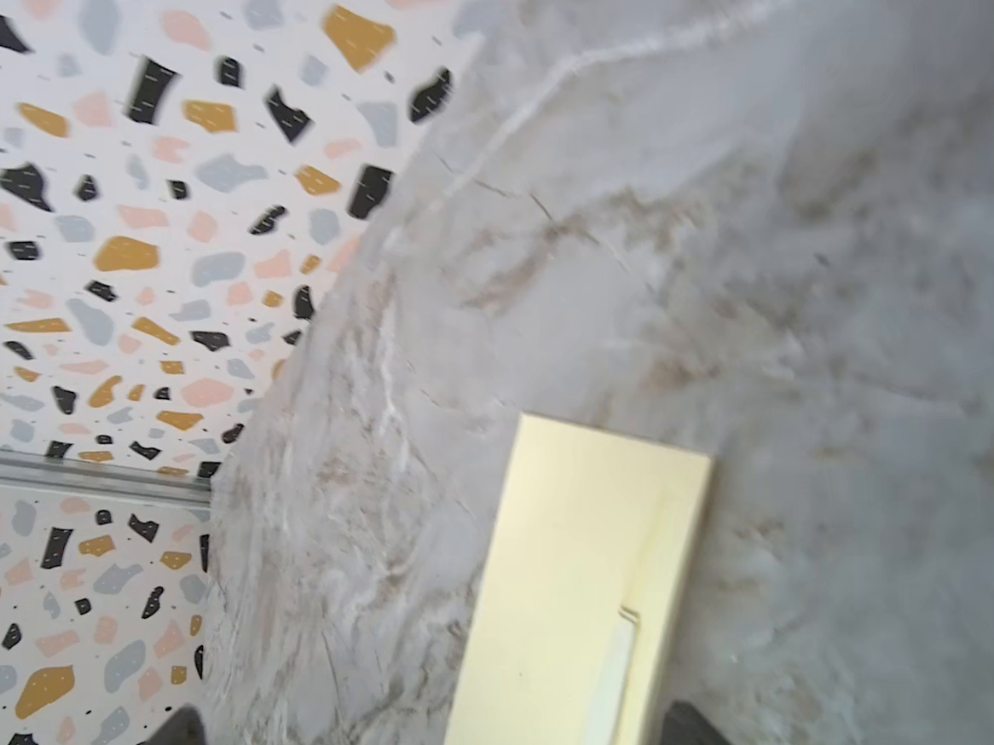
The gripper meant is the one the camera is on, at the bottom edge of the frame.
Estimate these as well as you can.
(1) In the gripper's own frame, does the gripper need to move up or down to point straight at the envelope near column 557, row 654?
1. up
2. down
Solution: 2
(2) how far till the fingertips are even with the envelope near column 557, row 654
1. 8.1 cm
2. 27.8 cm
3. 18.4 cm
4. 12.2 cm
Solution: 4
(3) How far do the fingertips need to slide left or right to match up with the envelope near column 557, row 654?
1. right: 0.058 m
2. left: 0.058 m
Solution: 1
